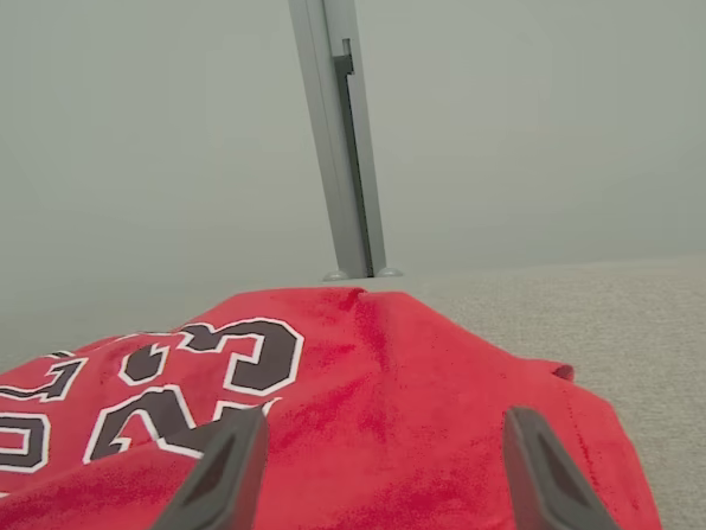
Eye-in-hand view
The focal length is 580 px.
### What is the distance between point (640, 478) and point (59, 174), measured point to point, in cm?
76.0cm

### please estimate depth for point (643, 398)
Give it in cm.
23.7cm

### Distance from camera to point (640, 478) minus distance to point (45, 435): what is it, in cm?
-4.1cm

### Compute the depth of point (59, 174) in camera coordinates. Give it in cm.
76.1cm

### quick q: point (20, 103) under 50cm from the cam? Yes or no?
no

